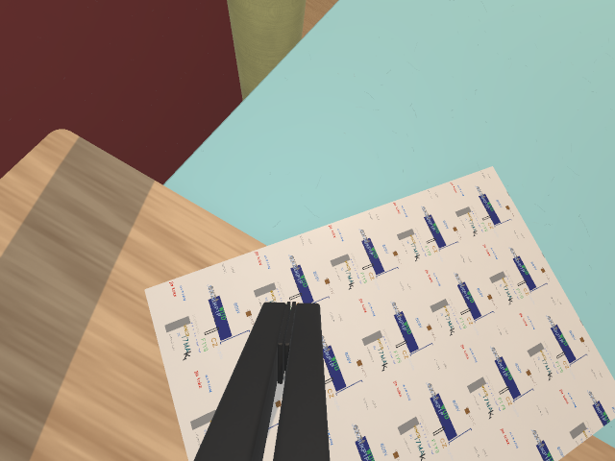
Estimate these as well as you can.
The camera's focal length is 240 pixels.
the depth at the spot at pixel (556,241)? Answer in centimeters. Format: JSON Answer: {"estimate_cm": 21.1}
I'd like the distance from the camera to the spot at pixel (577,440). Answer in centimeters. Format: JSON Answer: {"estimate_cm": 17.1}
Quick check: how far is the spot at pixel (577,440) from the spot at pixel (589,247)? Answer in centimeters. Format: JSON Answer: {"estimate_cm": 15.3}
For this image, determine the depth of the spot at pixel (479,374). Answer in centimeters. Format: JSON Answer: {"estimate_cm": 17.3}
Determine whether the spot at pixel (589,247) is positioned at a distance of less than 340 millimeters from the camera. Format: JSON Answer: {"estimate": true}
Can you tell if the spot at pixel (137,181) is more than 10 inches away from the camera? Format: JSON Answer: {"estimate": false}
